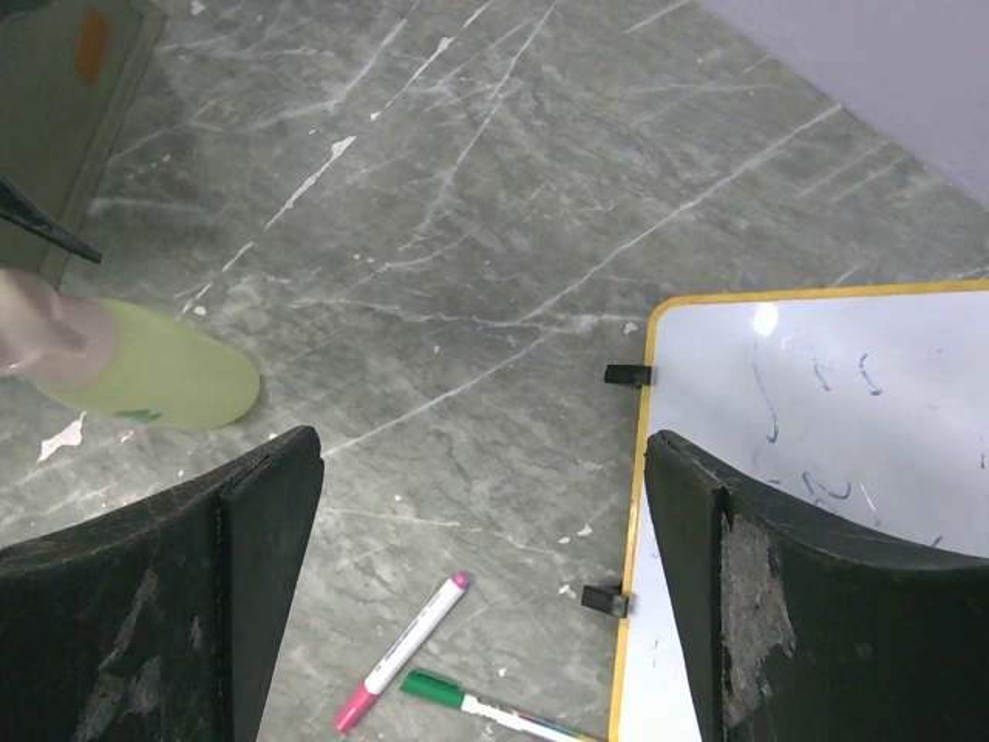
**find the forward offset of the bottle @ 108,356 from the fingertips along the approach axis
Give it in centimetres. Return JSON.**
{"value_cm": 10}

**What left-right shift would put the TCP in line with the bottle @ 108,356 in centimetres? Return JSON. Count right as positive.**
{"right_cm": -19}

